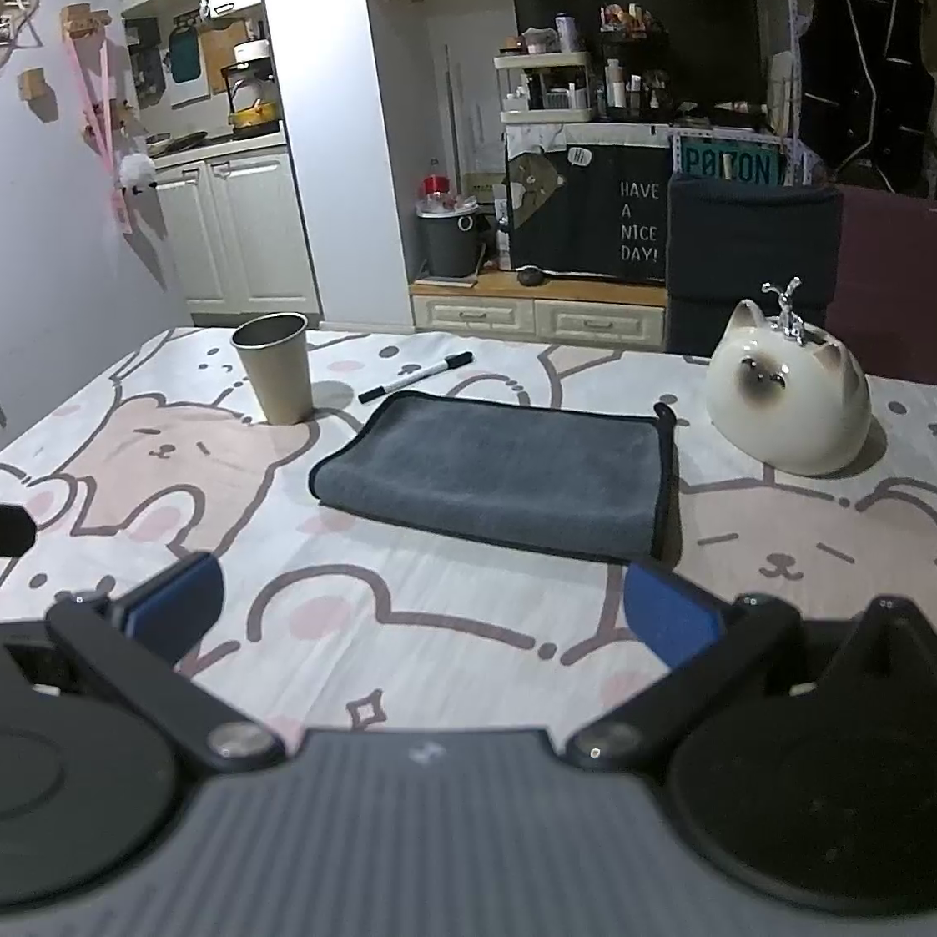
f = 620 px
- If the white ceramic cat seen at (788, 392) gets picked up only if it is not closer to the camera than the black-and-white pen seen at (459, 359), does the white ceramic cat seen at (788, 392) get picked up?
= no
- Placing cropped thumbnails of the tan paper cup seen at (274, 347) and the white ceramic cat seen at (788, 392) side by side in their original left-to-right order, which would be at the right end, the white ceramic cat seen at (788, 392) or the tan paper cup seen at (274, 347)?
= the white ceramic cat
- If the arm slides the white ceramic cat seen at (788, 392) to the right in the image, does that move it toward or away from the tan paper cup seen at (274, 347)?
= away from
